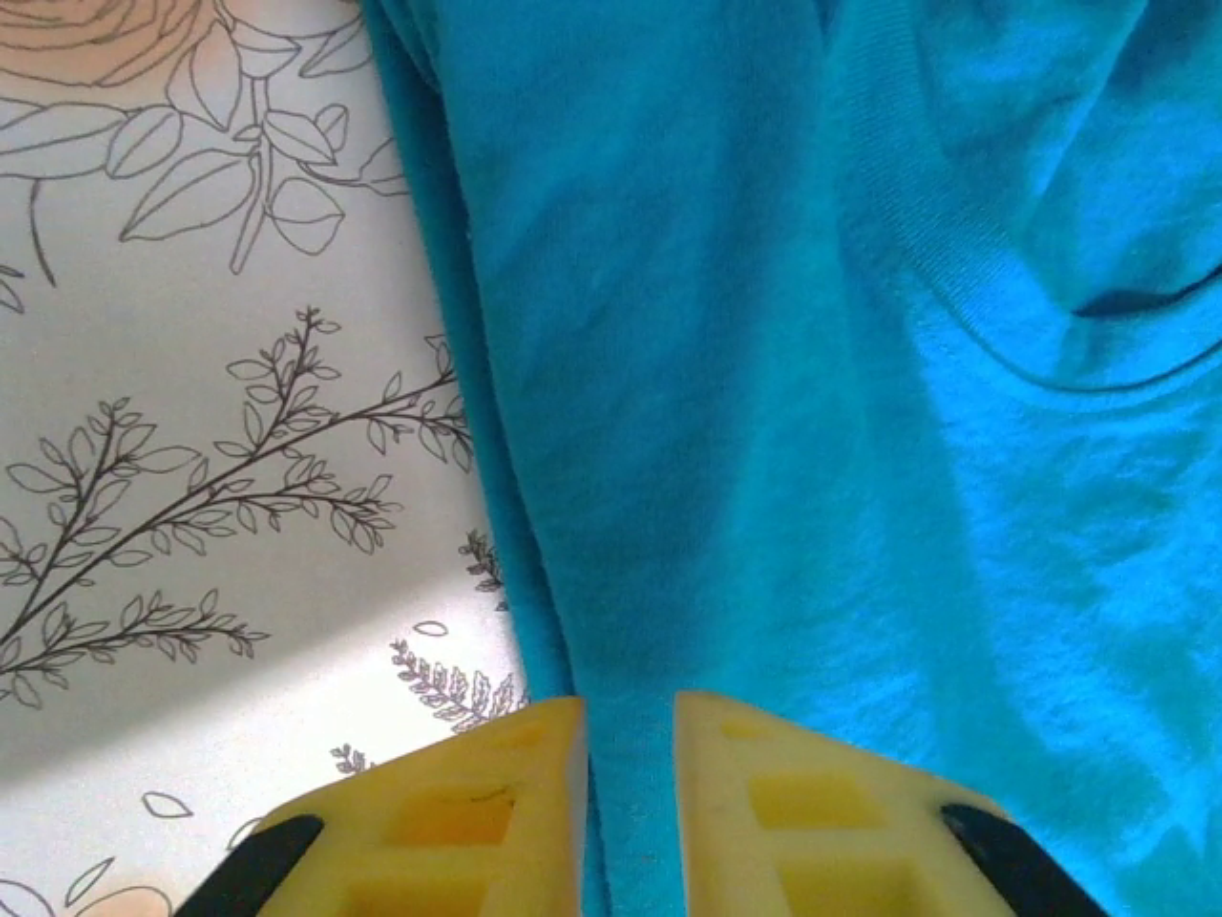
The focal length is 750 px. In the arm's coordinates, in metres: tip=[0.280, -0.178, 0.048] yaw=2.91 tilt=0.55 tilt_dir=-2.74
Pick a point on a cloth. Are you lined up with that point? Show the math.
Cloth: pixel (833, 306)
Where the gripper would land: (563, 664)
Error right in the picture ~ 0.045 m
Error up in the picture ~ 0.055 m
Picture right, in the arm's axes = (cos(yaw), sin(yaw)) = (cos(2.91), sin(2.91)) = (-0.973, 0.230)
Picture up, in the arm's axes = (-sin(yaw), cos(yaw)) = (-0.230, -0.973)
Move = error right * picture right + error up * picture up = 0.045 * (-0.973, 0.230) + 0.055 * (-0.230, -0.973) = (-0.056, -0.043) m
New position = tip + move = (0.280, -0.178) + (-0.056, -0.043) = (0.224, -0.221) m
Length of the move = sqrt((-0.056)**2 + (-0.043)**2) = 0.071 m
Lined up (within 0.02 m)? 0.071 >= 0.02, so no
